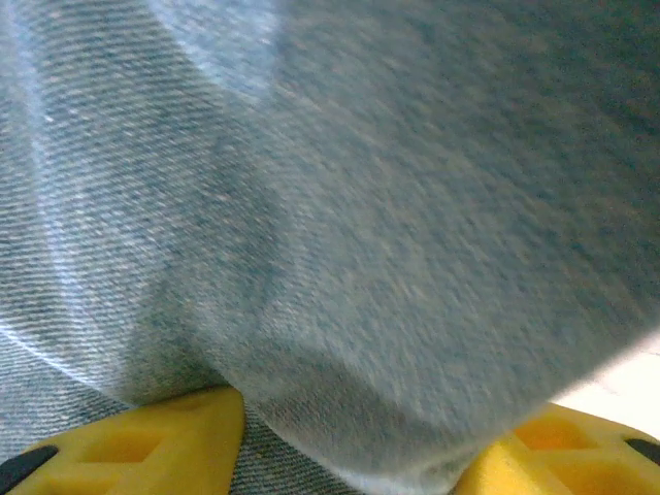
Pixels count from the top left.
[request] the 3d offset from hand to the denim in hand frame
Answer in cm. Answer in a sentence.
[reply] Head 1.0 cm to the left, 4.0 cm up and 1.0 cm back.
